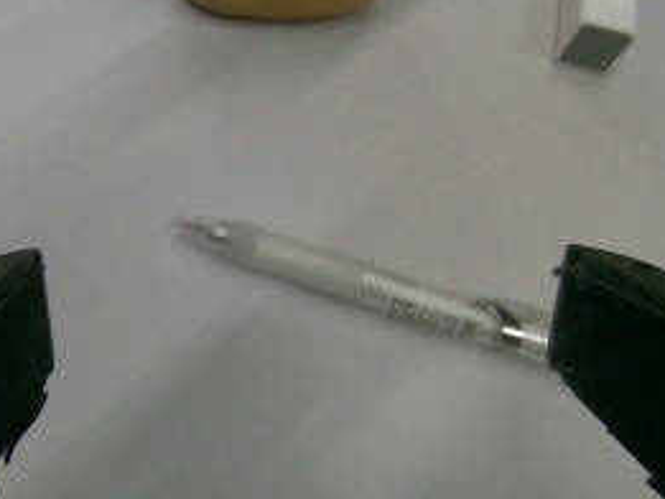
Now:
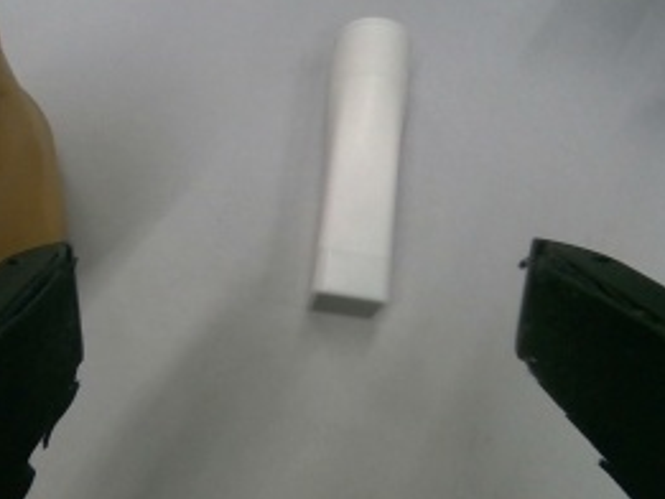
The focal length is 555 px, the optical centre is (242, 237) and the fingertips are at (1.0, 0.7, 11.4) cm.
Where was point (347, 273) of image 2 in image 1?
[605, 14]
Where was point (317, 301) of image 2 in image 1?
[573, 42]
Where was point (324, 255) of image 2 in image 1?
[585, 4]
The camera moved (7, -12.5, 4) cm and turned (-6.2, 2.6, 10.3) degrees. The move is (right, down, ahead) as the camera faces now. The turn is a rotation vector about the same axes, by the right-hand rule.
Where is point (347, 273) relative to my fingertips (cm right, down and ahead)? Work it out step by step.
Same point in image 1: (605, 14)
Lens distortion: small
With the camera's turn undone = (605, 14) rotated by (6.2, -2.6, -10.3) degrees = (538, -114)
Shift in y = -114 - 273 = -387 px
Pixels from centre = -114 - 237 = -351 px
Depth = (focal length * move down - pixels from centre * move ahead) / shift = (555 * (-12.5) - (-351) * 4) / (-387) = (-6937.5 - (-1404)) / (-387) = -5533.5 / (-387) = 14.3 cm
Right of the camera = (x - centre x) * depth / focal length = (347 - 242) * 14.3 / 555 = 2.7 cm
Down from the camera = (y - centre y) * depth / focal length = (273 - 237) * 14.3 / 555 = 0.9 cm
From the fingertips = (right, down, depth) - fingertips = (2.7, 0.9, 14.3) - (1.0, 0.7, 11.4) = (1.7, 0.2, 2.9) cm
Between the fingers? no
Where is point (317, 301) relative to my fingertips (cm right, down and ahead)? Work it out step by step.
Same point in image 1: (573, 42)
Lens distortion: small
With the camera's turn undone = (573, 42) rotated by (6.2, -2.6, -10.3) degrees = (509, -79)
Shift in y = -79 - 301 = -380 px
Pixels from centre = -79 - 237 = -316 px
Depth = (focal length * move down - pixels from centre * move ahead) / shift = (555 * (-12.5) - (-316) * 4) / (-380) = (-6937.5 - (-1264)) / (-380) = -5673.5 / (-380) = 14.9 cm
Right of the camera = (x - centre x) * depth / focal length = (317 - 242) * 14.9 / 555 = 2.0 cm
Down from the camera = (y - centre y) * depth / focal length = (301 - 237) * 14.9 / 555 = 1.7 cm
From the fingertips = (right, down, depth) - fingertips = (2.0, 1.7, 14.9) - (1.0, 0.7, 11.4) = (1.0, 1.0, 3.5) cm
Between the fingers? no
